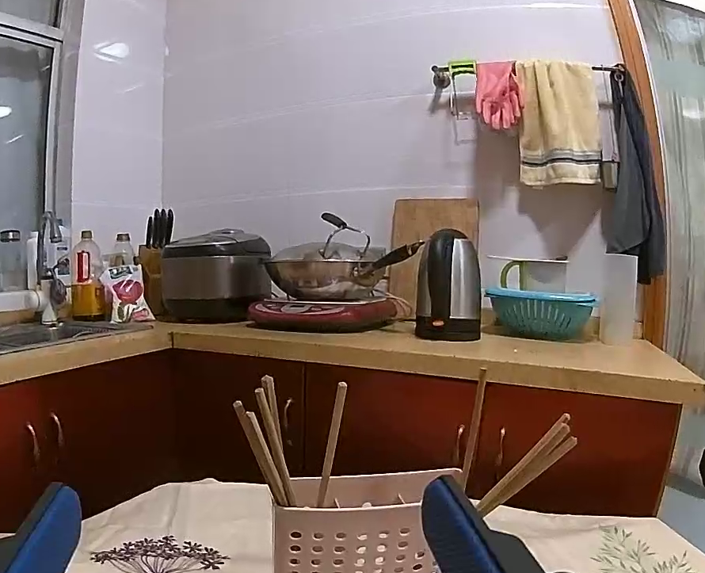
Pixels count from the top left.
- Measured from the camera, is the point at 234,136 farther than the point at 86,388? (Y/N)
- Y
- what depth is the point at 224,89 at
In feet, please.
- 5.6ft
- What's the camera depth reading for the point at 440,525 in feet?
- 0.4ft
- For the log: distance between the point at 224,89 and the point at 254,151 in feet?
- 1.0ft
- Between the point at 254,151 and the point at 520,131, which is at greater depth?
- the point at 254,151
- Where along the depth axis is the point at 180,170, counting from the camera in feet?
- 5.9ft
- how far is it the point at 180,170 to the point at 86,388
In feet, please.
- 3.8ft
